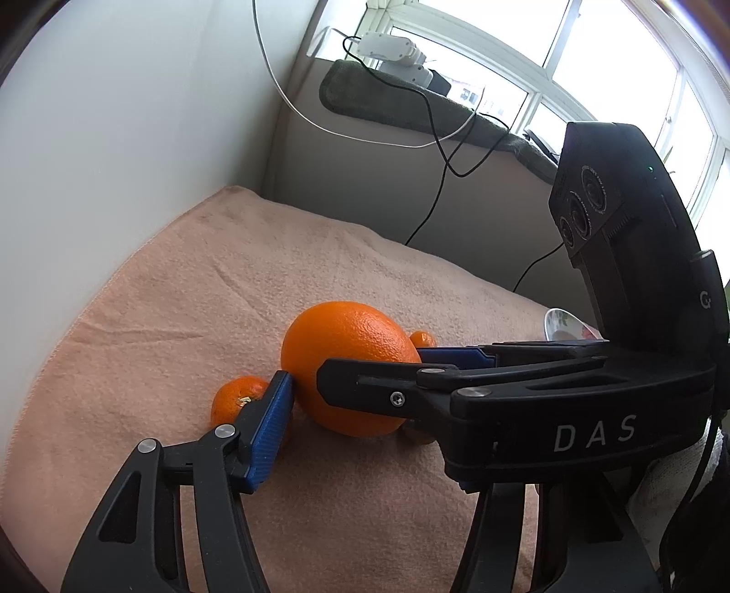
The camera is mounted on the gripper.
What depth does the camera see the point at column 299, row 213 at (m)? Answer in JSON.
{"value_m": 0.295}
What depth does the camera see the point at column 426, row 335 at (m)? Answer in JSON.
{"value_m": 0.200}
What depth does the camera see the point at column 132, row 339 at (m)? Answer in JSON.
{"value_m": 0.130}
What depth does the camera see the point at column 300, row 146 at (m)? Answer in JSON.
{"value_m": 0.384}
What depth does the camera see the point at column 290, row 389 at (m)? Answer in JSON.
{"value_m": 0.115}
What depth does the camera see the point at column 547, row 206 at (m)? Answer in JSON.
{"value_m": 0.389}
